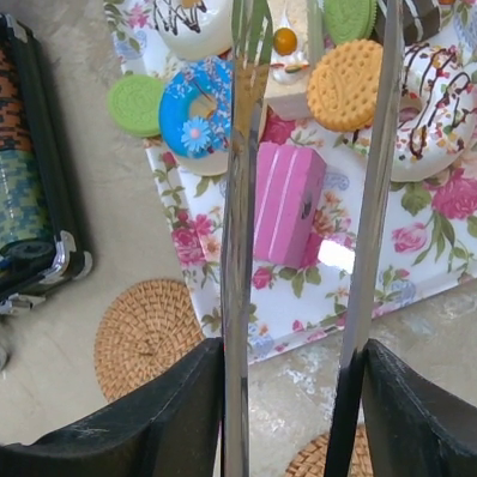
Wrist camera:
Which image direction, left or right, takes a centred tool away from the orange biscuit? left
After a horizontal mirror of the image, is the blue donut found to the right or left of the orange biscuit? right
If the photo is rotated 90 degrees clockwise, which ends up farther left: the pink cake or the orange biscuit? the pink cake
To drag the blue donut away from the pink cake, should I pull it leftward in the picture? yes
Which is safer from a crop that removes the top part of the photo, the orange biscuit or the pink cake? the pink cake
